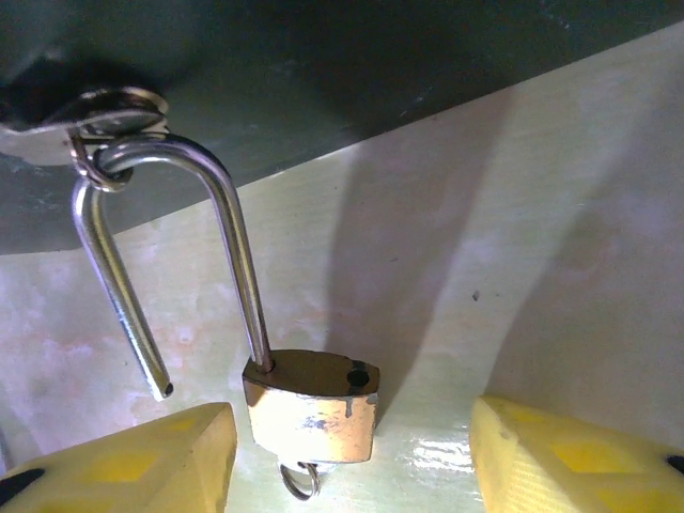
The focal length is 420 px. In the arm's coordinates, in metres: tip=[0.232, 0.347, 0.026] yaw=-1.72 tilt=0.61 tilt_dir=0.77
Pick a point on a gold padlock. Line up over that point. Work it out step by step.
Gold padlock: pixel (312, 406)
Spot straight below the gripper: (352, 420)
Offset right in the image ≈ -0.004 m
Offset up in the image ≈ 0.006 m
Image right, in the arm's axes = (cos(yaw), sin(yaw)) = (cos(-1.72), sin(-1.72)) = (-0.149, -0.989)
Image up, in the arm's axes = (-sin(yaw), cos(yaw)) = (0.989, -0.149)
Move = offset right × image right + offset up × image up = -0.004 × (-0.149, -0.989) + 0.006 × (0.989, -0.149) = (0.007, 0.003) m
Target = tip + move = (0.232, 0.347) + (0.007, 0.003) = (0.239, 0.350) m
Distance to move = √(0.007² + 0.003²) = 0.008 m
Lined up to begin with (within 0.02 m)? 0.008 < 0.02, so yes
